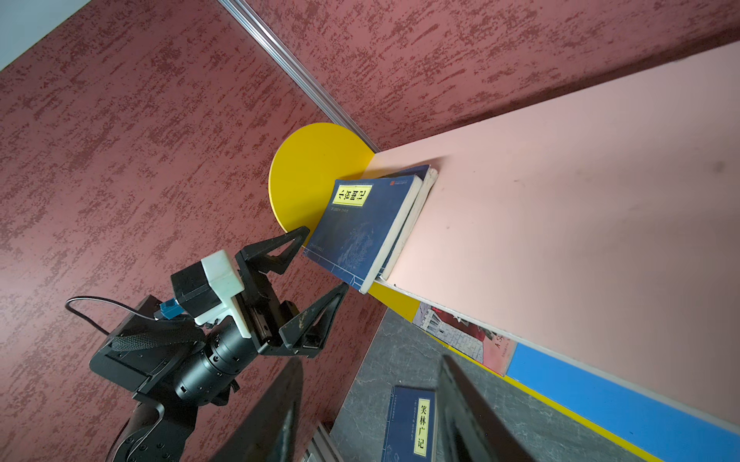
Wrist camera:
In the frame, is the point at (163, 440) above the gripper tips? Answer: No
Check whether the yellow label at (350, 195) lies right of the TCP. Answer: No
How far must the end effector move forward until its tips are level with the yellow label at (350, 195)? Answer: 29.4 centimetres
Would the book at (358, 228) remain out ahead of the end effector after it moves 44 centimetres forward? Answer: No
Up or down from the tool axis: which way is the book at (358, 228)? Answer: Down
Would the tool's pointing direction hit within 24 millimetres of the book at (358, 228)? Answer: No
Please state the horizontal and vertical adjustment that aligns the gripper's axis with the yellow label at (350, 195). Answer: 1.7 centimetres to the left / 4.6 centimetres down
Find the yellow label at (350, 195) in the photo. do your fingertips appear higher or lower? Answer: Lower
